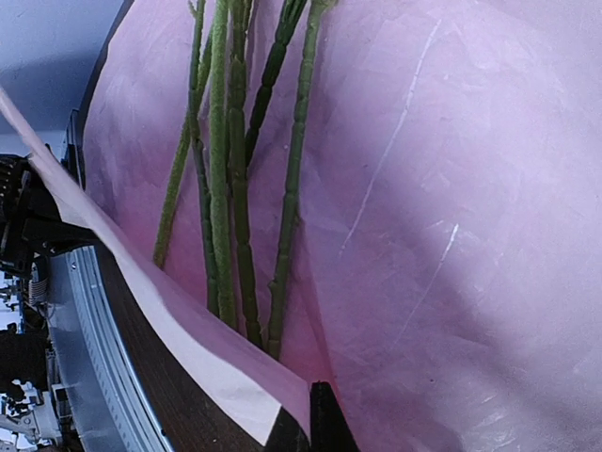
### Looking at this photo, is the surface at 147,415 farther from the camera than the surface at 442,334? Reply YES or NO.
YES

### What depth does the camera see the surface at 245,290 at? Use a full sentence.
From where the picture was taken, the surface at 245,290 is about 0.137 m away.

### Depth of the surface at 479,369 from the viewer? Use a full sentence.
The camera sees the surface at 479,369 at a depth of 0.079 m.

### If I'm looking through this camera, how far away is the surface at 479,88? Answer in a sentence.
The distance between the camera and the surface at 479,88 comes out to 0.083 m.

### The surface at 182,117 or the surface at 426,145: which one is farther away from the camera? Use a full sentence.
As for the surface at 182,117 and the surface at 426,145, the farther away is the surface at 182,117.

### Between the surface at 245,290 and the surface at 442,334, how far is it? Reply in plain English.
Straight-line distance, the surface at 442,334 to the surface at 245,290: 0.085 m.

